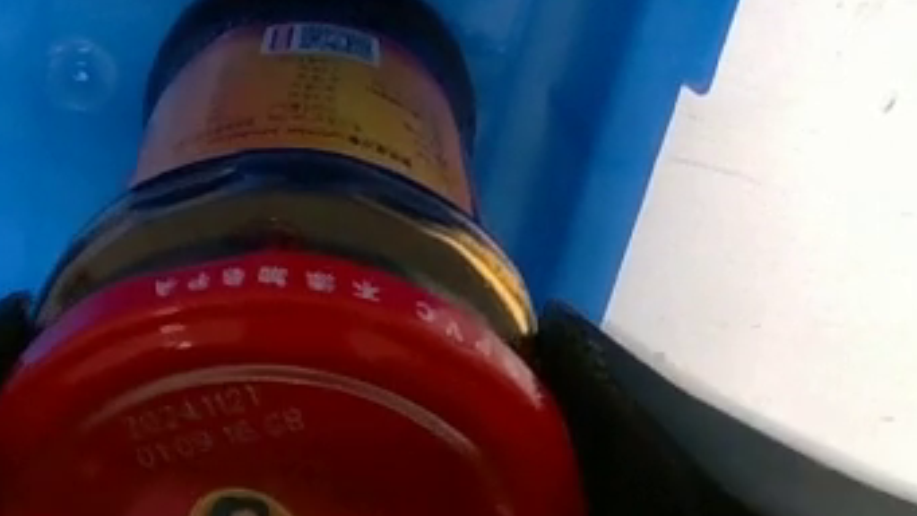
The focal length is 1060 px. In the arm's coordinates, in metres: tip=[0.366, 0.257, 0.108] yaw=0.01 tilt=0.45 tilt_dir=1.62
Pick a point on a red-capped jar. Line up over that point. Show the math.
Red-capped jar: at (272, 498)
Going straight down, the gripper lands at: (286, 323)
Offset right in the picture ≈ 0.001 m
Offset up in the picture ≈ 0.009 m (measured parallel to the ground, though from here the point appears below the landing spot)
Picture right, in the arm's axes = (cos(yaw), sin(yaw)) = (cos(0.01), sin(0.01)) = (1.000, 0.010)
Picture up, in the arm's axes = (-sin(yaw), cos(yaw)) = (-0.010, 1.000)
Move = offset right × picture right + offset up × picture up = 0.001 × (1.000, 0.010) + 0.009 × (-0.010, 1.000) = (0.001, 0.009) m
New position = tip + move = (0.366, 0.257) + (0.001, 0.009) = (0.367, 0.266) m
Distance to move = √(0.001² + 0.009²) = 0.009 m
Already lined up (within 0.02 m)? 0.009 < 0.02, so yes
